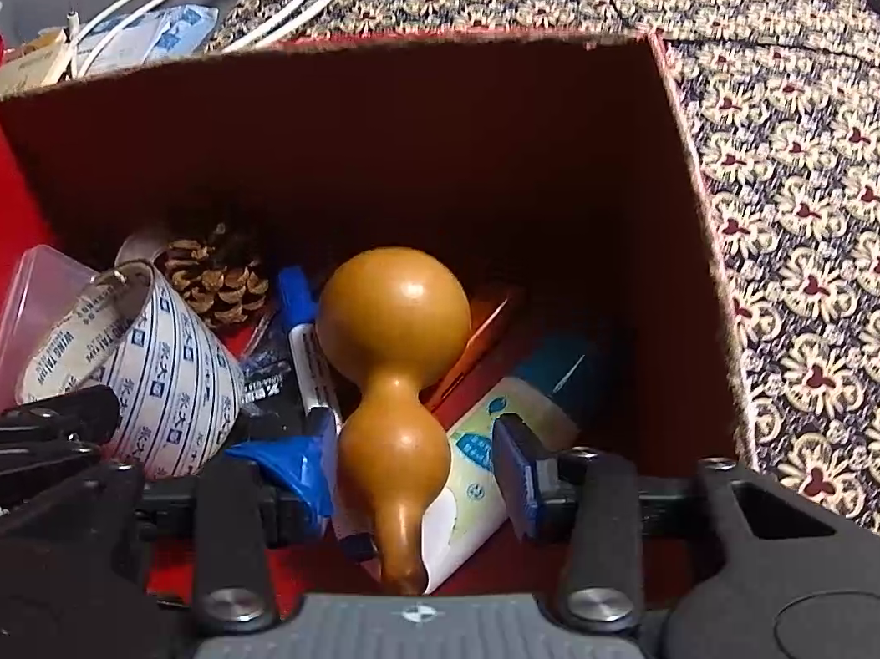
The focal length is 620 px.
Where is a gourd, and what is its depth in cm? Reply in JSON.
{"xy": [394, 369], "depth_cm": 21.5}
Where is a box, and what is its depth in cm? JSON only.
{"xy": [342, 144], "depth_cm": 24.0}
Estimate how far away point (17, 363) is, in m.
0.23
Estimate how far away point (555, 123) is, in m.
0.22
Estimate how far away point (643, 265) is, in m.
0.21
